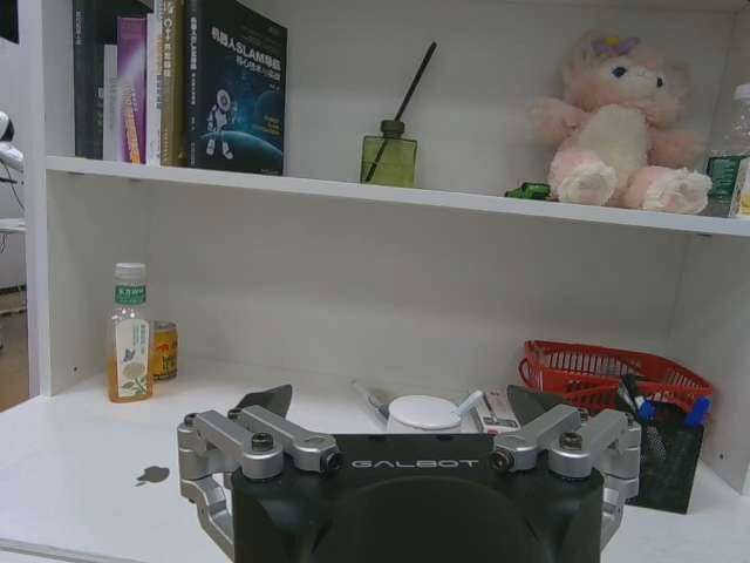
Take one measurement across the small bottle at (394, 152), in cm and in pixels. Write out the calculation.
Physical size ~ 8.6 cm
Opposite edges: (362, 151), (415, 154)
Size in the image = sqrt((415 - 362)**2 + (154 - 151)**2) = 53 px
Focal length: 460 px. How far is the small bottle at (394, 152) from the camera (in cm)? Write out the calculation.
Depth = focal length * physical size / size in the image = 460 * 8.6 / 53 = 74.6 cm
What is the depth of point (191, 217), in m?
0.825
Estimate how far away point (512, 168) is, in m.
0.757
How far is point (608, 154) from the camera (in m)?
0.617
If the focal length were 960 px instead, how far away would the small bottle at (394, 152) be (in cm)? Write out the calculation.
Depth = focal length * physical size / size in the image = 960 * 8.6 / 53 = 155.8 cm
